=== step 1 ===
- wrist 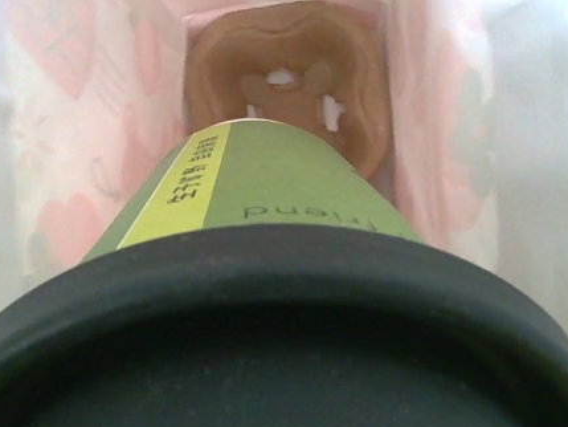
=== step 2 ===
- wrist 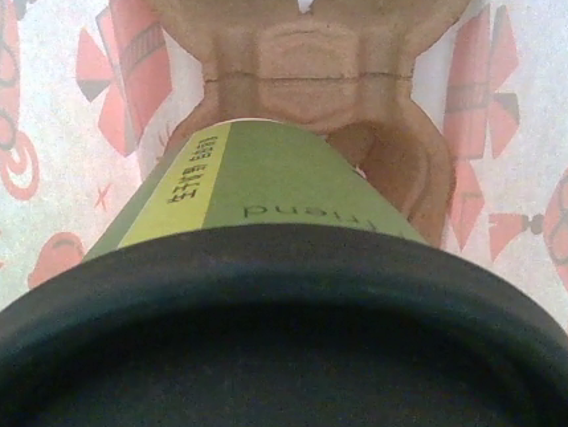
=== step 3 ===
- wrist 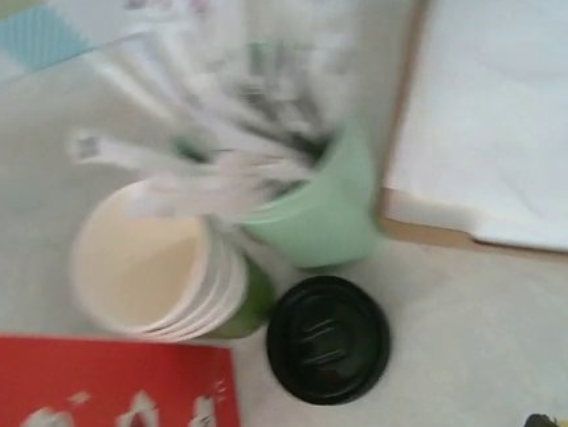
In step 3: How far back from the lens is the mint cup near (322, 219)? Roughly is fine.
12 in, roughly.

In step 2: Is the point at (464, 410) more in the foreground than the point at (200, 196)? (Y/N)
Y

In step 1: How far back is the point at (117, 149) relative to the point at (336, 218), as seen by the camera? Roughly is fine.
Looks like 5 in.

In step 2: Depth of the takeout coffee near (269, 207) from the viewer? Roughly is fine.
It's roughly 3 in from the lens.

